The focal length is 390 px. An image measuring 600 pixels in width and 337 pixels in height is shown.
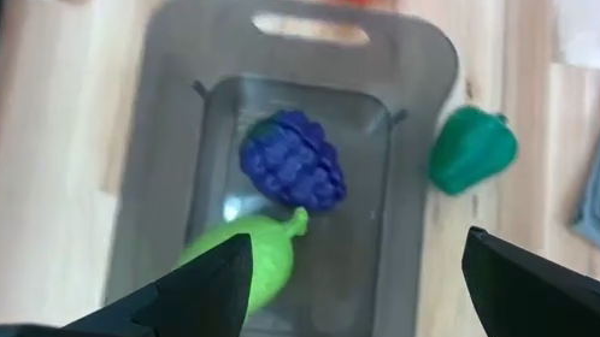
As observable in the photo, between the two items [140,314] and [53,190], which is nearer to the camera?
[140,314]

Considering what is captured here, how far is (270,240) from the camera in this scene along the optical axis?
197 mm

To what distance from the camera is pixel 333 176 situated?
8.35 inches

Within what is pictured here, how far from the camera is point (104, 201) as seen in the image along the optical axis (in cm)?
23.8

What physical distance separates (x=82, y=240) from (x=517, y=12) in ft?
1.054

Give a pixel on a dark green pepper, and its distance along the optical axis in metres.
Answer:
[472,149], 0.209 metres

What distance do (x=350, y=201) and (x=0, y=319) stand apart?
8.39 inches

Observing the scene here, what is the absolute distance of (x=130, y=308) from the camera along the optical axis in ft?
0.214

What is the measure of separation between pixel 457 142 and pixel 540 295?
154mm

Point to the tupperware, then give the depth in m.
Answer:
[172, 141], 0.244 m

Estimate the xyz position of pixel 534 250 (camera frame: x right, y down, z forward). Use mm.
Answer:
(155, 55, 247)

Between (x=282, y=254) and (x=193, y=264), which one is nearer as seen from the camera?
(x=193, y=264)

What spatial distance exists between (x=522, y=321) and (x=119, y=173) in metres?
0.227

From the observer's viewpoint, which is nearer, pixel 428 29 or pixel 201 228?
pixel 428 29

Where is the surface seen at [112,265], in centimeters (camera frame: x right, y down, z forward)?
(-11.0, 5.7, 23.3)

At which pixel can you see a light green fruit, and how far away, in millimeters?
(272,258), 195 millimeters

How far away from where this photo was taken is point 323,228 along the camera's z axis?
0.241 meters

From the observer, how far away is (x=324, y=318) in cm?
23.4

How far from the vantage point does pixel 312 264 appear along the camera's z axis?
23.8 centimetres

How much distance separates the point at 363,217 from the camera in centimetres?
24.4
